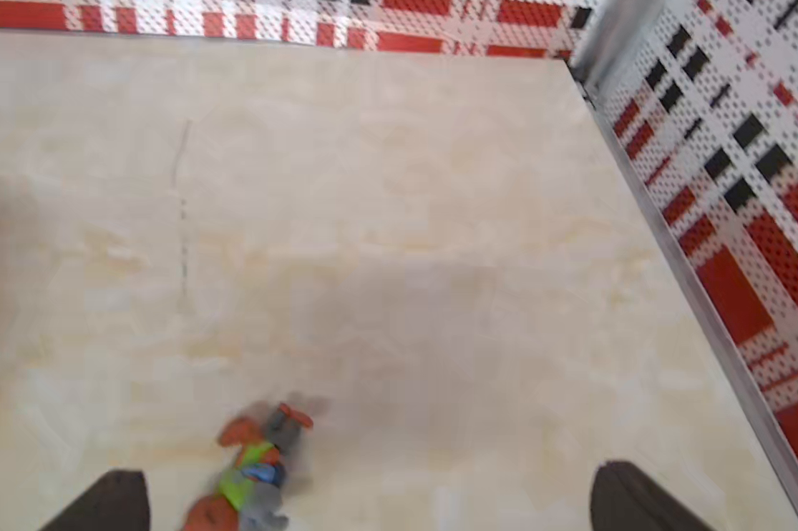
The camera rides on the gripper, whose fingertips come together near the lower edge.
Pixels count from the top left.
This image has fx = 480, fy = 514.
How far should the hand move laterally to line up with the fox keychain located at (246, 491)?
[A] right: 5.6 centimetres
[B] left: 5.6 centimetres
B
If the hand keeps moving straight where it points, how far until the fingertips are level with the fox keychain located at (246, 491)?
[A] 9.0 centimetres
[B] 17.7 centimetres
A
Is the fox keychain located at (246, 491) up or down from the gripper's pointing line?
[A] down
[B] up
A
